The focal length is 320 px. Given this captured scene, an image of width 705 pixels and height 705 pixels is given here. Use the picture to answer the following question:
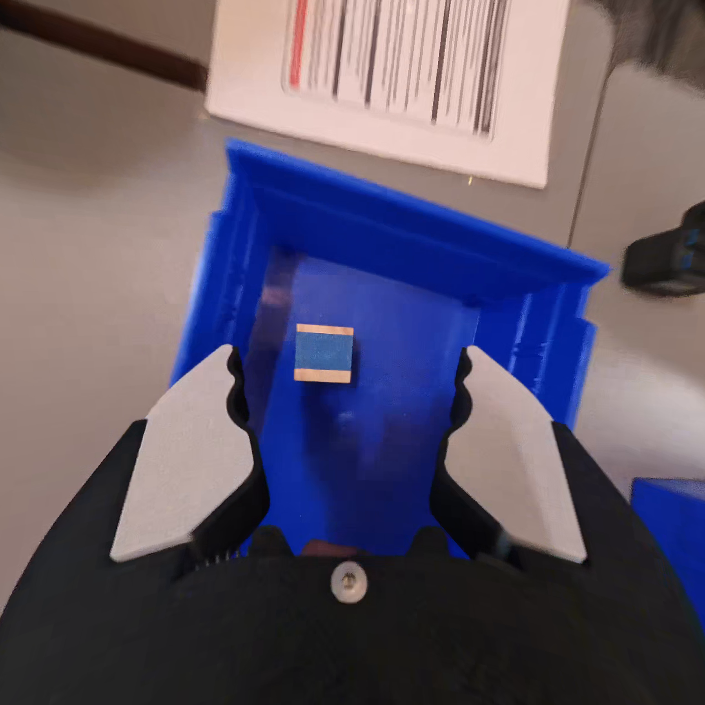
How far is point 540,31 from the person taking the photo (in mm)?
282

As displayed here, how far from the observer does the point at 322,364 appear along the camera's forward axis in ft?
0.71

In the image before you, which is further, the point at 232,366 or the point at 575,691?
the point at 232,366

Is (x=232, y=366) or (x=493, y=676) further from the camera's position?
(x=232, y=366)

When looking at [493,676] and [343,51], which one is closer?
[493,676]

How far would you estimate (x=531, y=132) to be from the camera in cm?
28.4

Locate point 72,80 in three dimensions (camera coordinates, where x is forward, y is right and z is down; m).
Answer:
(0.224, -0.196, -0.188)

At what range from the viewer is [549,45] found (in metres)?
0.28

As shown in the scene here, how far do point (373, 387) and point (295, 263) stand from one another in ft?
0.39

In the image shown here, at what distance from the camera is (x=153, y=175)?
234 mm

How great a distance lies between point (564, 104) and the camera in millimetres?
291

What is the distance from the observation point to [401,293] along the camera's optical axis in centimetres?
26.6

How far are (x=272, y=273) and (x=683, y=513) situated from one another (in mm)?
429

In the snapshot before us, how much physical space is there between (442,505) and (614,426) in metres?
0.37

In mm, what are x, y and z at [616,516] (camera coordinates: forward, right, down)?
(63, 53, 33)

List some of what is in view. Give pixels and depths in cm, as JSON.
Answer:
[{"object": "cube", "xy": [324, 353], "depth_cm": 21.6}, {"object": "blue bin", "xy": [400, 225], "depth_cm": 18.2}, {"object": "white printed sheet", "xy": [384, 66], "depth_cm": 26.1}]

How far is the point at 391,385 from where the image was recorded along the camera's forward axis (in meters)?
0.27

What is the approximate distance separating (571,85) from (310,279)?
29.2cm
